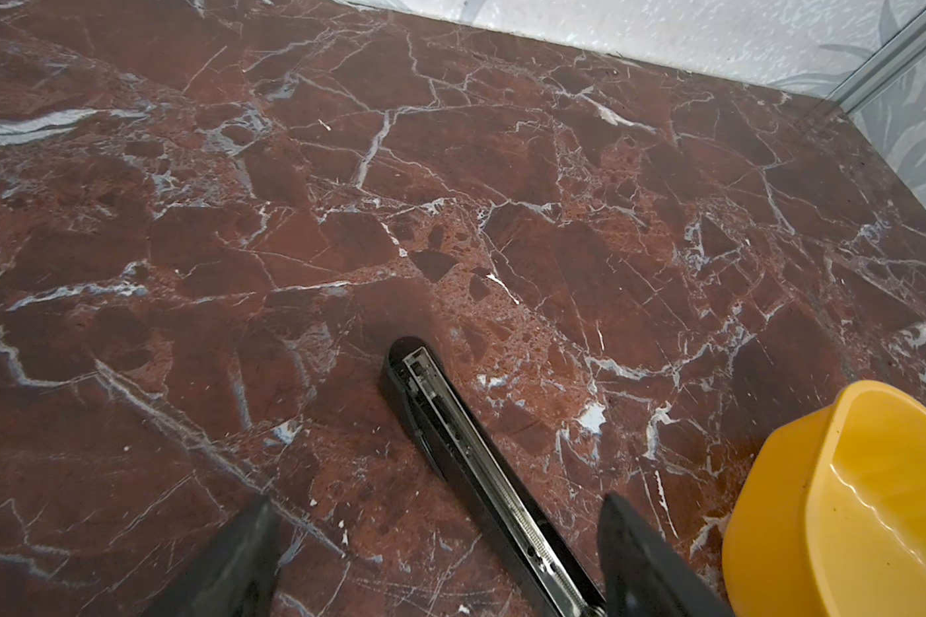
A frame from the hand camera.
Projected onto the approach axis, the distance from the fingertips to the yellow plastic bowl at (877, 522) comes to 11.8 cm.
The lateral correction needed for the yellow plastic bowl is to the right.
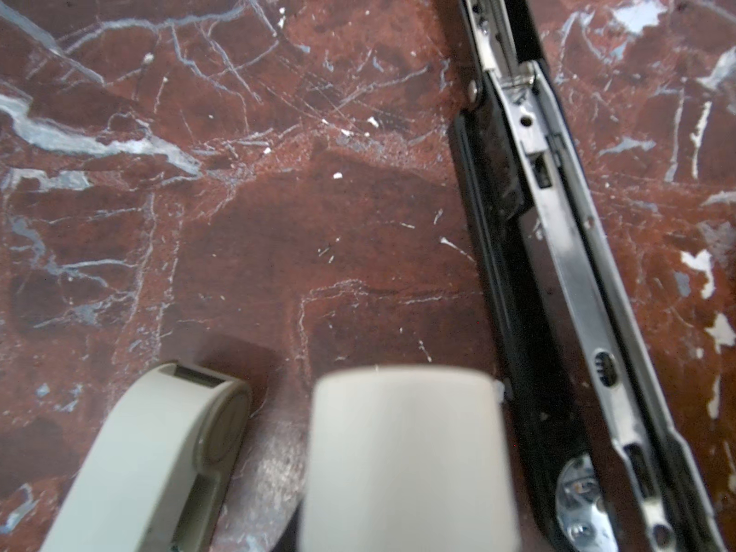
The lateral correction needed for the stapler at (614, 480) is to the right.
